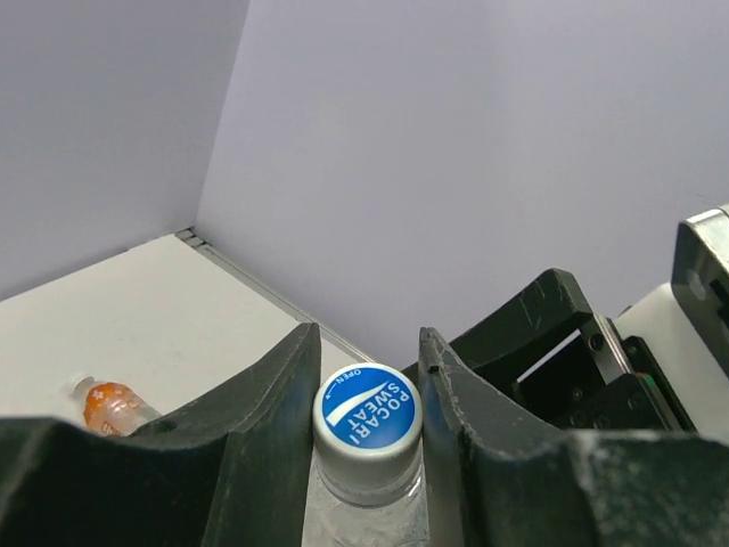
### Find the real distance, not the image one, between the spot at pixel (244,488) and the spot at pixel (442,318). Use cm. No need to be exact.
approx 90 centimetres

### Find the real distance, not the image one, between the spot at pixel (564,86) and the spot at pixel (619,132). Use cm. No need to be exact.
approx 11 centimetres

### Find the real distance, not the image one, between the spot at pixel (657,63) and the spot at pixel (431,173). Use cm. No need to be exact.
approx 37 centimetres

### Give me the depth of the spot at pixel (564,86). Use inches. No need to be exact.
29 inches.

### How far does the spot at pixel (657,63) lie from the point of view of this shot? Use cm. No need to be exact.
68 centimetres.

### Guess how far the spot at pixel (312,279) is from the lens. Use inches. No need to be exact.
41 inches.

